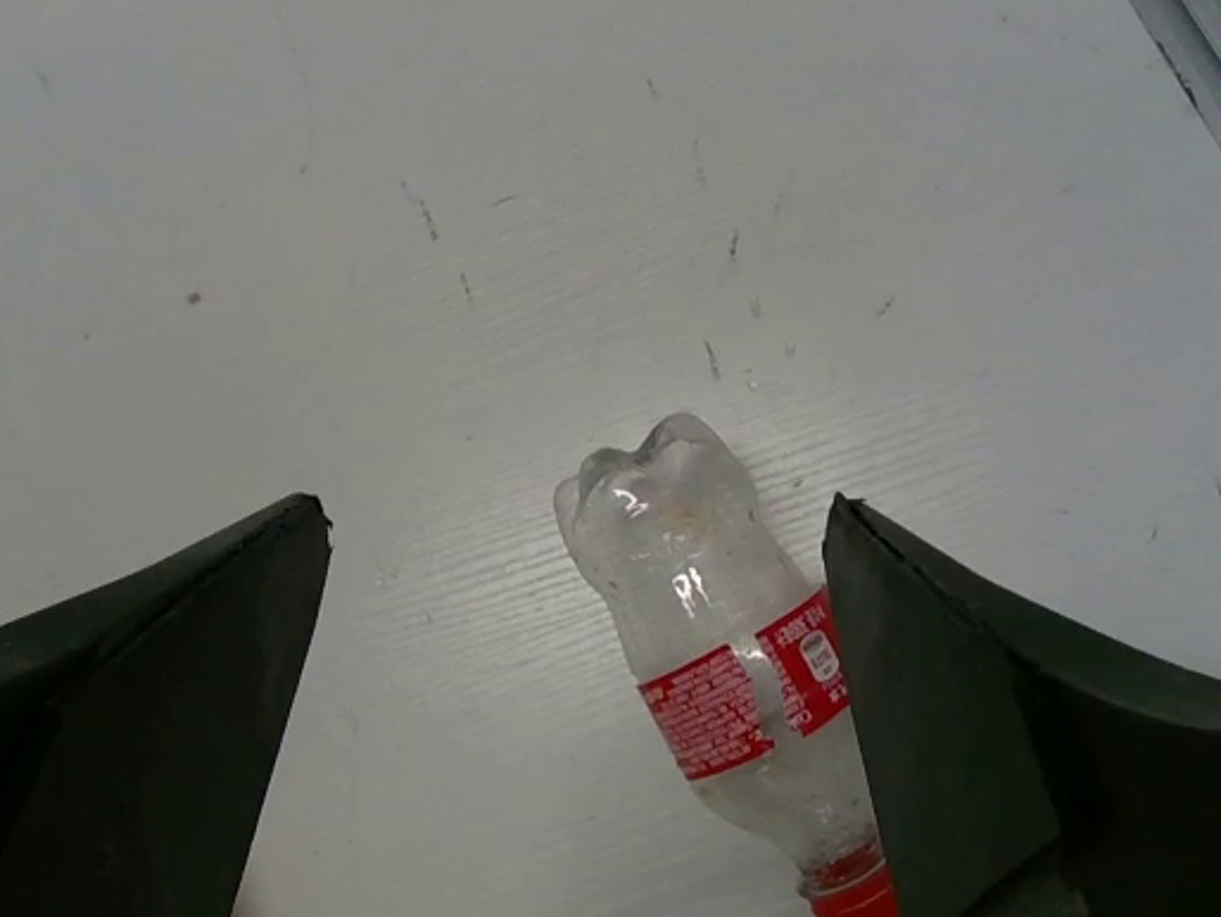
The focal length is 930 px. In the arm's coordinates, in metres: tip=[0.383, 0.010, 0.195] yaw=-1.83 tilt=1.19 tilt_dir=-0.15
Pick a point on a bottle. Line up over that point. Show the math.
Bottle: pixel (725, 630)
Spot straight below the gripper: (705, 600)
Gap right in the image ≈ 0.006 m
Gap up in the image ≈ -0.009 m
Image right, in the arm's axes = (cos(yaw), sin(yaw)) = (cos(-1.83), sin(-1.83)) = (-0.256, -0.967)
Image up, in the arm's axes = (-sin(yaw), cos(yaw)) = (0.967, -0.256)
Move = gap right * image right + gap up * image up = 0.006 * (-0.256, -0.967) + (-0.009) * (0.967, -0.256) = (-0.010, -0.003) m
New position = tip + move = (0.383, 0.010) + (-0.010, -0.003) = (0.373, 0.007) m
Distance to move = sqrt((-0.010)^2 + (-0.003)^2) = 0.010 m
Lined up to begin with (within 0.02 m)? 0.010 < 0.02, so yes
